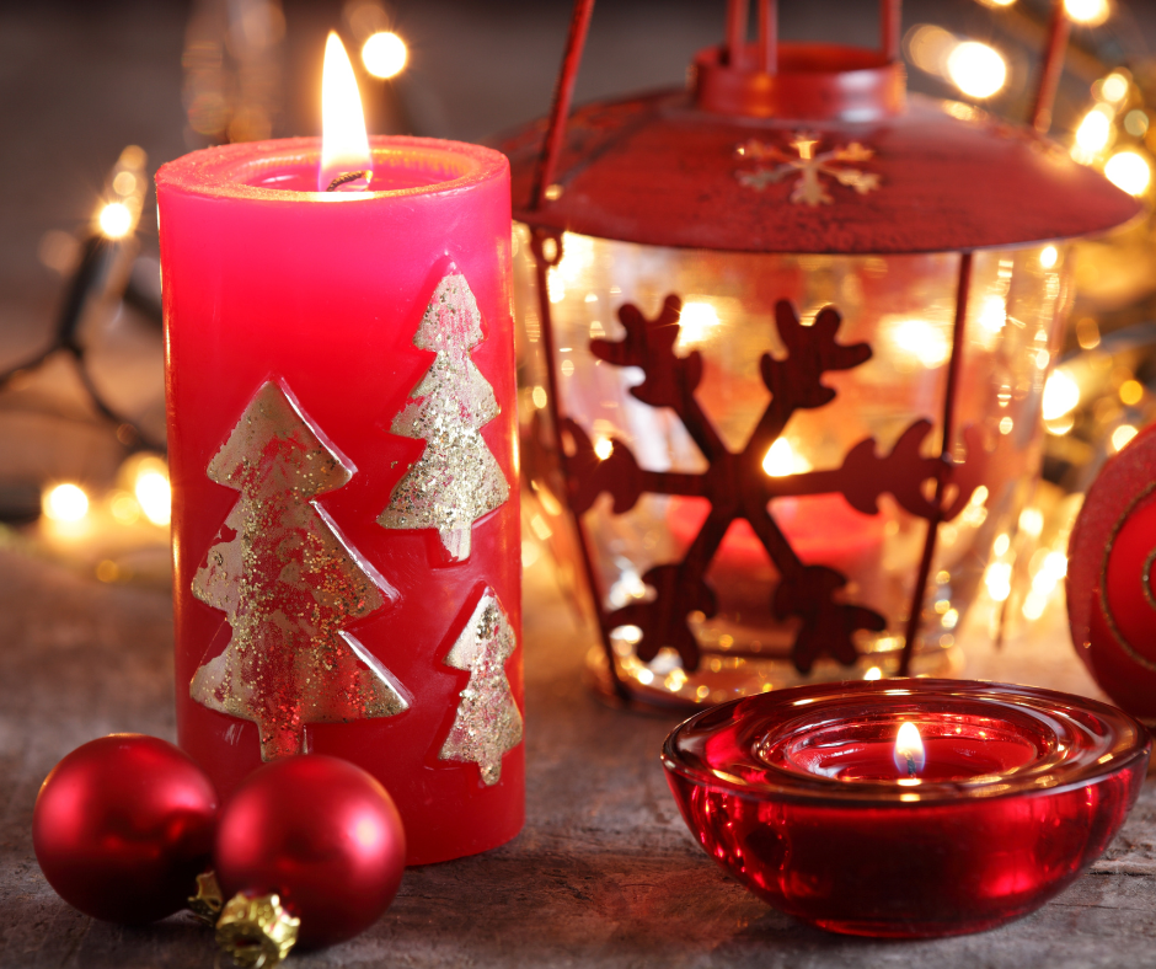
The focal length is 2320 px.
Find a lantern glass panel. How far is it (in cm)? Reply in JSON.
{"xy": [804, 442], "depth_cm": 46.9}
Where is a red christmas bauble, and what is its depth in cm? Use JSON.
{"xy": [312, 845], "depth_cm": 36.2}
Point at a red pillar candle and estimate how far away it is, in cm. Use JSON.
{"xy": [349, 472], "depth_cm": 38.9}
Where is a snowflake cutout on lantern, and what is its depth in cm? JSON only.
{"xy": [754, 483], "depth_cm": 45.0}
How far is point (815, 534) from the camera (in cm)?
47.0
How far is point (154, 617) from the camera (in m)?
0.539
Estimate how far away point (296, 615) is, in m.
0.393
